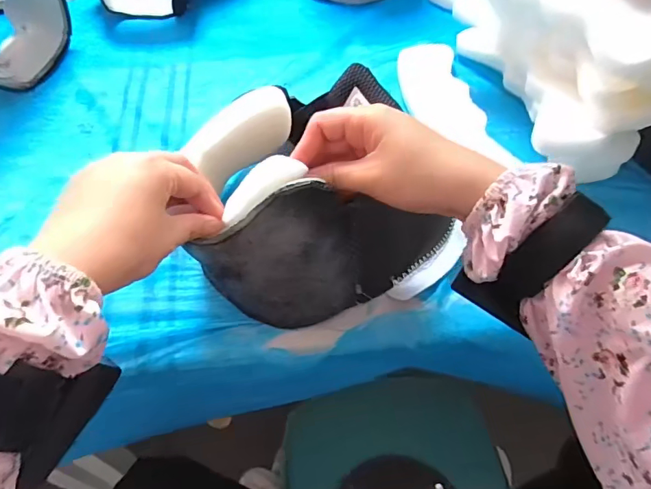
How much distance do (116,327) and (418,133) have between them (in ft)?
0.94

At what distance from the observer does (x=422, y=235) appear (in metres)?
0.41

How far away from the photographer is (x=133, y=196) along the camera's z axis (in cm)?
24.9

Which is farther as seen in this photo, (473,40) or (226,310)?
(473,40)

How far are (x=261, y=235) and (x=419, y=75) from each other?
0.34 metres

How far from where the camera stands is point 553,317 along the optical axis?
0.876 ft

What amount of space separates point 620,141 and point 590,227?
0.818ft

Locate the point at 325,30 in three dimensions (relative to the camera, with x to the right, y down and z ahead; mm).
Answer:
(0, -295, 643)

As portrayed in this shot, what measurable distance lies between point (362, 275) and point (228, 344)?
125mm

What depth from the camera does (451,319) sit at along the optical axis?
410mm

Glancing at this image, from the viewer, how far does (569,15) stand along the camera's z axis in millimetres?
417

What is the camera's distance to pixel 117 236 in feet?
0.78

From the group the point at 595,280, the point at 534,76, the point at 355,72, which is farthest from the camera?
the point at 534,76

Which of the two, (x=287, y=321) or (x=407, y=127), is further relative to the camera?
(x=287, y=321)

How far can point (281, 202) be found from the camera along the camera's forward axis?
12.48 inches

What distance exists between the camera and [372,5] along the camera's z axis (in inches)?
26.84

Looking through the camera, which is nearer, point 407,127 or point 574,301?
point 574,301

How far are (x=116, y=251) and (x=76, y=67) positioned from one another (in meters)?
0.48

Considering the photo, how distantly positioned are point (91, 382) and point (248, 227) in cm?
13.3

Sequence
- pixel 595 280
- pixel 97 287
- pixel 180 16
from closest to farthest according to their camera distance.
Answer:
1. pixel 97 287
2. pixel 595 280
3. pixel 180 16

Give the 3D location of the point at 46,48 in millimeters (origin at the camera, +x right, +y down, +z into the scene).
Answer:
(-368, -258, 592)

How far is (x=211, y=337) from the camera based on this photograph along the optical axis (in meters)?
0.39

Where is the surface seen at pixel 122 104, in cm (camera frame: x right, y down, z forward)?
(-24.7, -17.1, 55.6)
